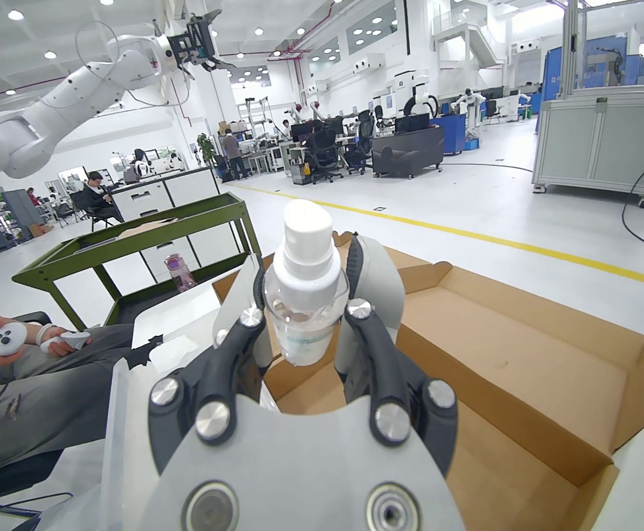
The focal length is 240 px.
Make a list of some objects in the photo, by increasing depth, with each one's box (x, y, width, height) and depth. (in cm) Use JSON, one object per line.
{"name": "white vr controller", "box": [40, 332, 51, 21], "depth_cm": 63.8}
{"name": "green metal cart", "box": [13, 193, 248, 137], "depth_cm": 71.0}
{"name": "pink water bottle", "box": [165, 253, 32, 40], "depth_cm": 99.6}
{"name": "white drawer cabinet", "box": [113, 182, 60, 39], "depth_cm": 179.1}
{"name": "blue cabinet", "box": [430, 114, 36, 40], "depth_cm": 405.3}
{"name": "black office chair", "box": [307, 128, 36, 57], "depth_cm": 455.7}
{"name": "black office chair", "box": [486, 100, 14, 25], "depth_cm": 534.2}
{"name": "black office chair", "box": [53, 203, 25, 25], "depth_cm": 541.6}
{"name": "green potted plant", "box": [197, 133, 23, 60], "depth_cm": 637.2}

